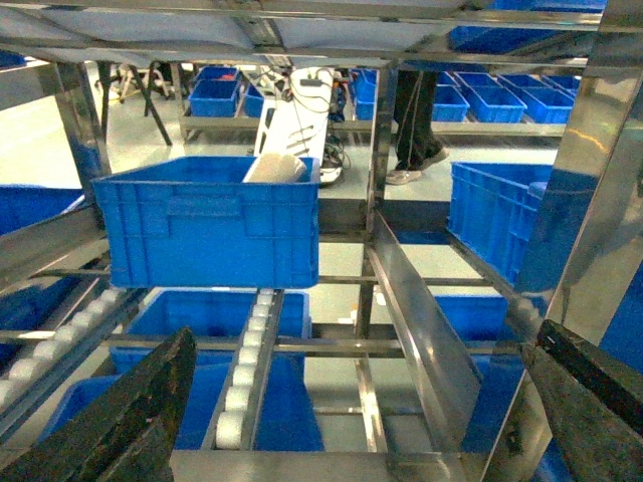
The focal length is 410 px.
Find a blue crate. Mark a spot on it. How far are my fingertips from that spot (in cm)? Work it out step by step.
Where the fingertips would meet: at (365, 341), depth ≈ 10.0 cm
Blue crate: at (186, 225), depth ≈ 58.3 cm
Ahead = object depth - fingertip depth = 58.3 - 10.0 = 48.3 cm
Right of the fingertips ≈ -21.6 cm
Down from the fingertips ≈ -5.8 cm
Distance = sqrt(ahead^2 + right^2 + down^2) = sqrt(48.3^2 + (-21.6)^2 + (-5.8)^2) = 53.2 cm
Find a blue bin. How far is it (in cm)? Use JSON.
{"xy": [213, 313], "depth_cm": 112.9}
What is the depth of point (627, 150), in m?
0.17
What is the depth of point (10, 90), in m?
0.71
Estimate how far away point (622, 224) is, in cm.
19.2
